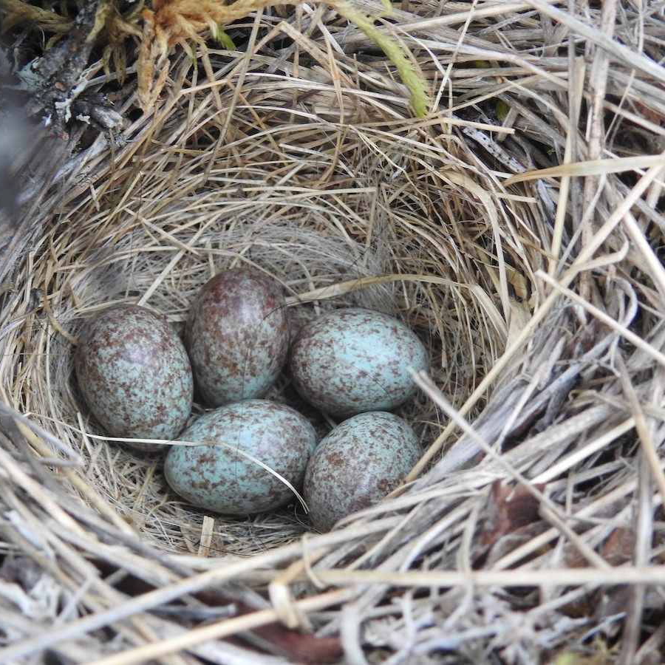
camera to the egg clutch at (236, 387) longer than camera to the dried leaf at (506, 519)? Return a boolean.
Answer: True
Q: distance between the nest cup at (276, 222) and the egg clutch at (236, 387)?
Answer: 2.8 cm
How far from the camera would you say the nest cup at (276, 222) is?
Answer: 16.5 cm
